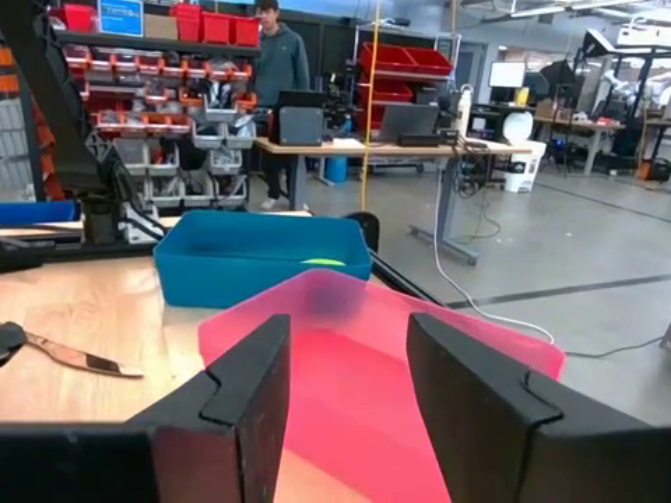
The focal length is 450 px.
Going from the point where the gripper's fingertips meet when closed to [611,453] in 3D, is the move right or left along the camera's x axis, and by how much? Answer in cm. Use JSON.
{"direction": "right", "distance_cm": 2.5}

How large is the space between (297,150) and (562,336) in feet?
5.189

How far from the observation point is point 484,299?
257.9 cm

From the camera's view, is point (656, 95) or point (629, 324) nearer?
point (629, 324)

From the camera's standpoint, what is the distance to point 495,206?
14.749ft

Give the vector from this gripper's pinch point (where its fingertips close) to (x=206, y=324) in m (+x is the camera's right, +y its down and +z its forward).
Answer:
(-0.112, 0.043, 0.264)

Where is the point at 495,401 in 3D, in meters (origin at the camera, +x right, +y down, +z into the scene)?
(0.024, 0.022, 0.068)

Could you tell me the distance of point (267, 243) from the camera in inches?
26.64

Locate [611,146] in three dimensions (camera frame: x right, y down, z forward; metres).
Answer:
(3.176, -1.219, 5.425)

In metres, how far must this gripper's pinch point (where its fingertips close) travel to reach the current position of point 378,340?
0.381

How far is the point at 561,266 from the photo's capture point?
10.360ft

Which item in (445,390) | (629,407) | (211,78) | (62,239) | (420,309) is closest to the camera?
(445,390)

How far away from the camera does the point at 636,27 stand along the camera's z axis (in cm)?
498.7

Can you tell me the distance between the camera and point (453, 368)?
8.2cm

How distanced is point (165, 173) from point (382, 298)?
184.5 cm

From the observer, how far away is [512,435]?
0.211ft

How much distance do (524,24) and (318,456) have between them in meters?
5.690

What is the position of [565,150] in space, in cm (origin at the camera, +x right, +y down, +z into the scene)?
(259.5, -114.9, 530.0)

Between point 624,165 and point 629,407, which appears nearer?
point 629,407

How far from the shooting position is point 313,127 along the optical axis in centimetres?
225.6

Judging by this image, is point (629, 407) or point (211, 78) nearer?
point (629, 407)

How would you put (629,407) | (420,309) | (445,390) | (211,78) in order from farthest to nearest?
(211,78), (629,407), (420,309), (445,390)

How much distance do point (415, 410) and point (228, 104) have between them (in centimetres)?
201.0

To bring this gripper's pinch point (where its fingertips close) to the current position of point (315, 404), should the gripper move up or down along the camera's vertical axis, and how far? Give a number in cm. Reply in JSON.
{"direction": "down", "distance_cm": 8.3}

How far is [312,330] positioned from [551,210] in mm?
4575

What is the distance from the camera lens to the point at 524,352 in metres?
0.396
